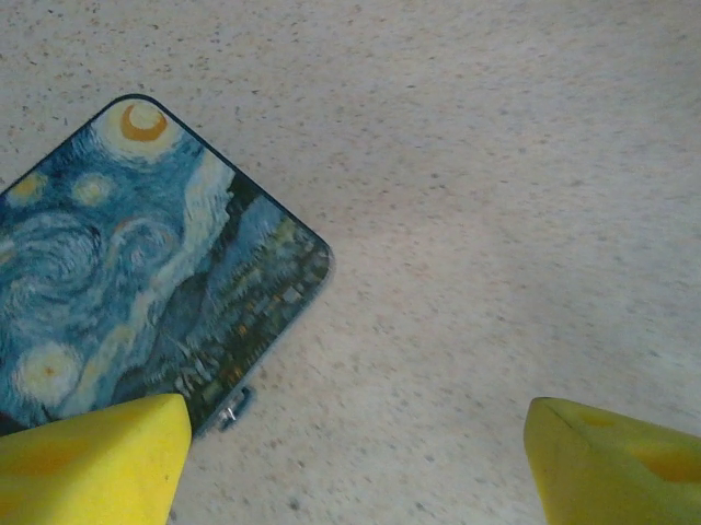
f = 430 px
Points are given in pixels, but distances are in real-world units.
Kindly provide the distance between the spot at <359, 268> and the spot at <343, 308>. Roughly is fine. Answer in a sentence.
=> They're about 3 cm apart.
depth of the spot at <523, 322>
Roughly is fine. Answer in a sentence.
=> That's 28 cm.
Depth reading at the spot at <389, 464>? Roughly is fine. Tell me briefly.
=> 25 cm or so.
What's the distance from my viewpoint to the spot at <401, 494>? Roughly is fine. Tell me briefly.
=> Somewhere near 25 cm.
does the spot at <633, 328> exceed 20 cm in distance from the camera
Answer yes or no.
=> yes
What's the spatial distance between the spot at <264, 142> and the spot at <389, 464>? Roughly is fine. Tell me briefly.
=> 21 cm or so.
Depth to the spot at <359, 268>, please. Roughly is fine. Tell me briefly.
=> Maybe 27 cm.
